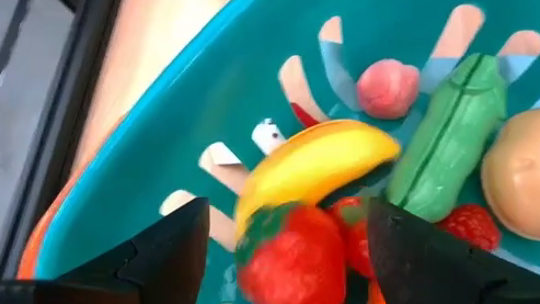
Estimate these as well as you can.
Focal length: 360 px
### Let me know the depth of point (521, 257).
Somewhere near 0.165 metres.

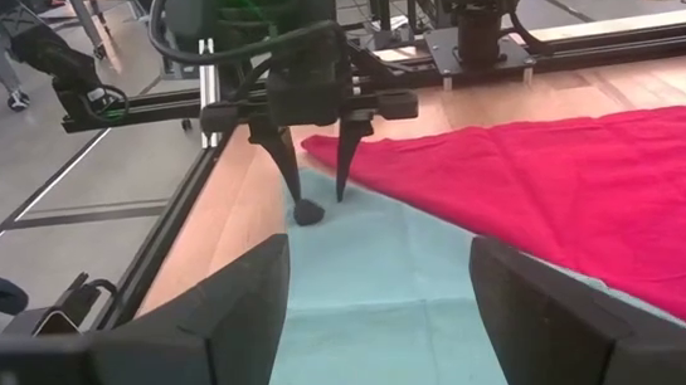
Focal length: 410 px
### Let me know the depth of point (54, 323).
Somewhere near 0.256 metres.

